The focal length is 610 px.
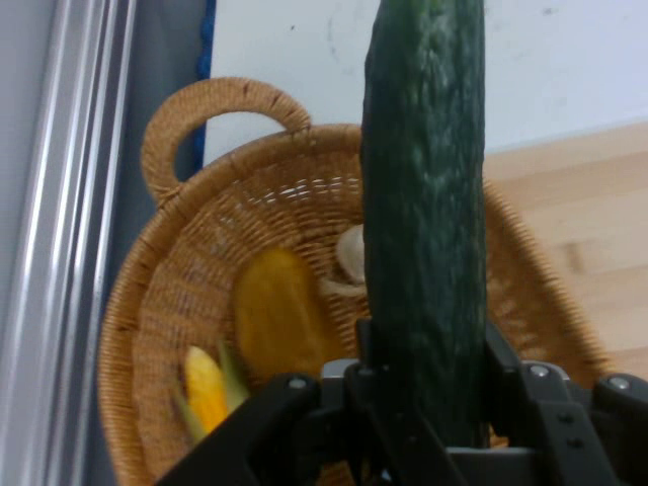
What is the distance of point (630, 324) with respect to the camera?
14.54 inches

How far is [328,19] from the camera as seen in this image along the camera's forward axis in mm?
483

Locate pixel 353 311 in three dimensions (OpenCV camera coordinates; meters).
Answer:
(0.019, 0.046, 0.402)

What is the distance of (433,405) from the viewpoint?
14.6 cm

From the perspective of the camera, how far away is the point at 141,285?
0.389 meters

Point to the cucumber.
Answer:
(425,224)

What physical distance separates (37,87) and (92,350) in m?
0.229

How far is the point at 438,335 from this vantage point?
14.6cm

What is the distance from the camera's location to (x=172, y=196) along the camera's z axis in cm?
38.2

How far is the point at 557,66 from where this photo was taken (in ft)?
1.397

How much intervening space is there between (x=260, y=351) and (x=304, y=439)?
245mm

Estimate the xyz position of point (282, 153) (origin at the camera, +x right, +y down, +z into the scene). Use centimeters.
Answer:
(-2.7, -5.7, 39.1)

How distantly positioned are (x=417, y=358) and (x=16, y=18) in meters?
0.503

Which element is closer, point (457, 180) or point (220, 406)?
point (457, 180)

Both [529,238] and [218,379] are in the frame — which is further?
[218,379]

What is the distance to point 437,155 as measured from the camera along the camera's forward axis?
0.473ft

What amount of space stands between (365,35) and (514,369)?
378 mm
